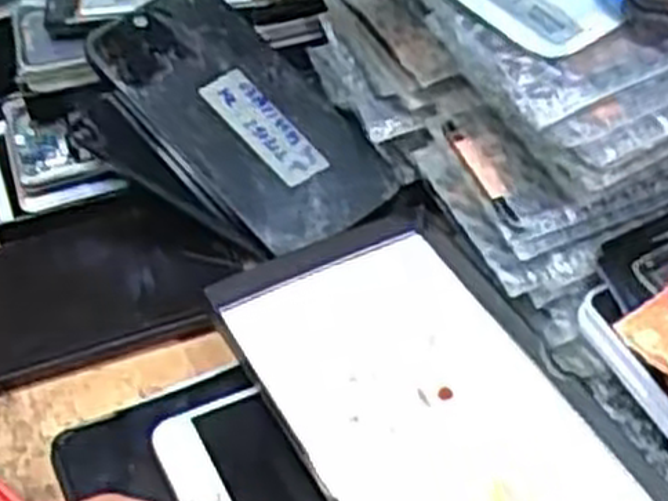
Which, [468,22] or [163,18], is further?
[163,18]

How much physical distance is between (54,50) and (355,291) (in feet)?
0.690

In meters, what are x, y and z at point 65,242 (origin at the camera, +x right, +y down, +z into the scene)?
(-0.125, -0.004, 0.506)

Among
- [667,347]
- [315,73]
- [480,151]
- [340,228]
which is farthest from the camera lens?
[315,73]

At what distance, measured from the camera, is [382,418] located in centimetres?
42.8

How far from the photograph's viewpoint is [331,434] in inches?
16.37

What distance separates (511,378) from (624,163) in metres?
0.108

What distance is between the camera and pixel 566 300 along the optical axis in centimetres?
43.4

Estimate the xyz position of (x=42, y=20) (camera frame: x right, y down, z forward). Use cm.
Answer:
(-15.2, -12.0, 56.6)

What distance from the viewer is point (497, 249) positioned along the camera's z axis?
0.435m

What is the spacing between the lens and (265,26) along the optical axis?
0.557 metres

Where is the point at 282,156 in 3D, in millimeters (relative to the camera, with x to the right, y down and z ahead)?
(-24, -43, 502)

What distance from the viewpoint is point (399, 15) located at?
0.470 meters

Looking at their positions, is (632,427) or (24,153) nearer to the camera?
(632,427)

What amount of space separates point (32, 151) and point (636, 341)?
0.308 m

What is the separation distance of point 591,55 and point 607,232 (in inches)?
3.07

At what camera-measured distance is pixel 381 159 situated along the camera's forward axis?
51.2 cm

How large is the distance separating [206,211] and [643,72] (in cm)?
21.1

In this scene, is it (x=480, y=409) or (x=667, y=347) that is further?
(x=480, y=409)

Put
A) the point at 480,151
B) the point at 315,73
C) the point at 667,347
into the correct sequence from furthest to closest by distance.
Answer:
the point at 315,73 > the point at 480,151 > the point at 667,347

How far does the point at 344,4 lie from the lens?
49.7 centimetres

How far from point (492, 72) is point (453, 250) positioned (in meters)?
0.110

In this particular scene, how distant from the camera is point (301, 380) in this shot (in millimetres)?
430
